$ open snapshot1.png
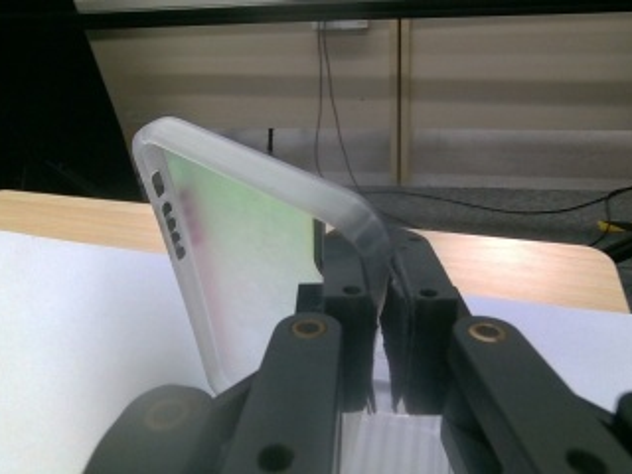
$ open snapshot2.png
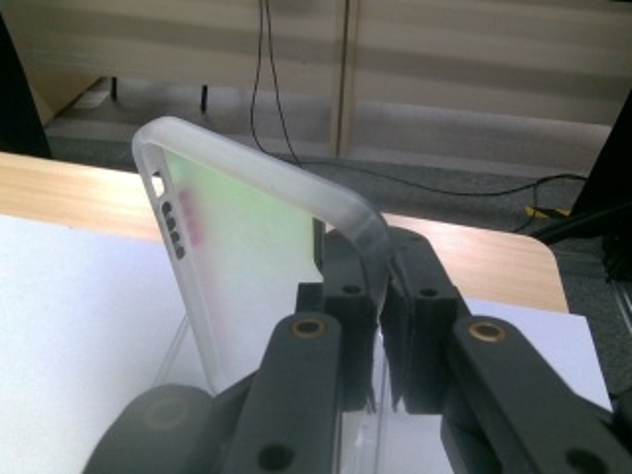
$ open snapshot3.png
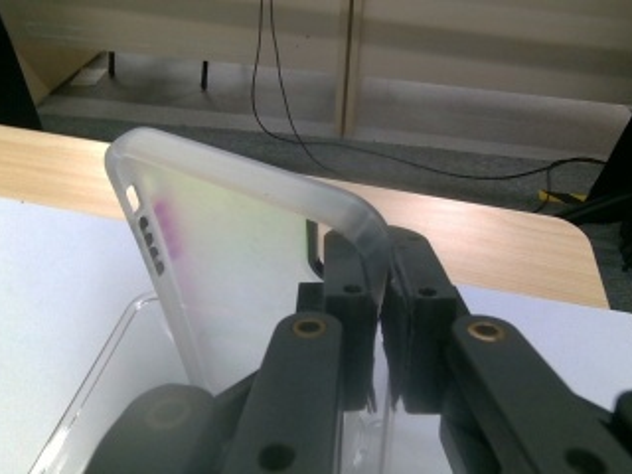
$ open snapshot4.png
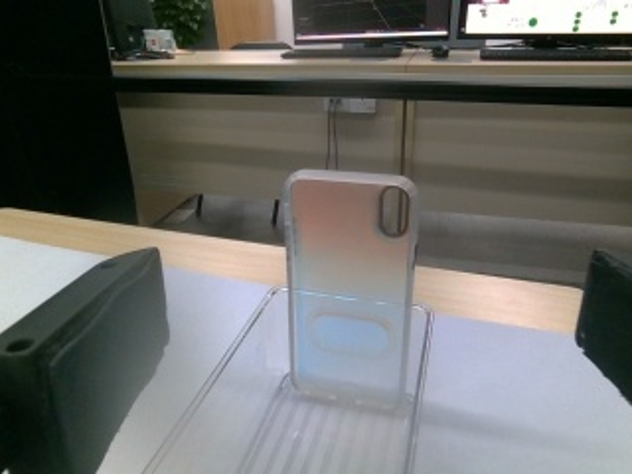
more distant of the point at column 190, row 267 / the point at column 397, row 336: The point at column 190, row 267.
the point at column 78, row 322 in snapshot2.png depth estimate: 11.4 in.
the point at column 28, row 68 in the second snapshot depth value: 59.3 in.
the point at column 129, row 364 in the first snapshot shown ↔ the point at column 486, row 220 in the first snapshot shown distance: 53.9 in.
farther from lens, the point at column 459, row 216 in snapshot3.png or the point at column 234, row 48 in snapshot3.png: The point at column 234, row 48 in snapshot3.png.
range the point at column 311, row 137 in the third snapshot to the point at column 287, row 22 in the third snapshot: 16.4 in.
